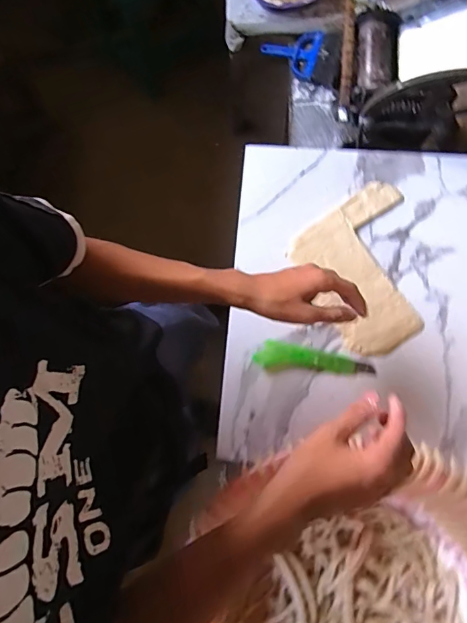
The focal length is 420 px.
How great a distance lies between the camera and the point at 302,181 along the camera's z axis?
691mm

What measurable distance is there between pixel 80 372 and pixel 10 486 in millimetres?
112

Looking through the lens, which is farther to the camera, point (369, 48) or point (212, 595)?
point (369, 48)

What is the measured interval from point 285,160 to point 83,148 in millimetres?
1409

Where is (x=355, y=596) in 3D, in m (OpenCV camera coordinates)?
(0.146, 0.334, 0.595)

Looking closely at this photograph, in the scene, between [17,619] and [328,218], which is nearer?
[17,619]

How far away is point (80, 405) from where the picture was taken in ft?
1.26

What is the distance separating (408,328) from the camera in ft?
2.13

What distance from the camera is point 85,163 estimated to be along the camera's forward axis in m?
1.82

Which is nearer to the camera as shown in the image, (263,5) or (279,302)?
(279,302)

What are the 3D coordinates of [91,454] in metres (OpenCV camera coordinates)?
(-0.126, 0.120, 0.397)

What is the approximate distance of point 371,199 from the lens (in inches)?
26.68

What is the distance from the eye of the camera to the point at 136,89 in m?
1.62

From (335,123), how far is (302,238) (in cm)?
45.0

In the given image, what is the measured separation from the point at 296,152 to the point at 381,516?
0.55 m

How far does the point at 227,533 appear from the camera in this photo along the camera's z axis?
41.9cm

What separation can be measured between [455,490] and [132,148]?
1717 mm

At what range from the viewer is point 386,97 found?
0.63 m

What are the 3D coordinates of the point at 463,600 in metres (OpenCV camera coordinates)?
(0.285, 0.347, 0.617)

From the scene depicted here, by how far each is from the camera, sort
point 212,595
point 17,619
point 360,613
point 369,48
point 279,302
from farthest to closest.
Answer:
1. point 369,48
2. point 360,613
3. point 279,302
4. point 212,595
5. point 17,619

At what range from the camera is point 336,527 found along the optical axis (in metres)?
0.62

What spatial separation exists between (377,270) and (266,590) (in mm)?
456

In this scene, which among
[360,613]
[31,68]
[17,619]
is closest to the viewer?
[17,619]
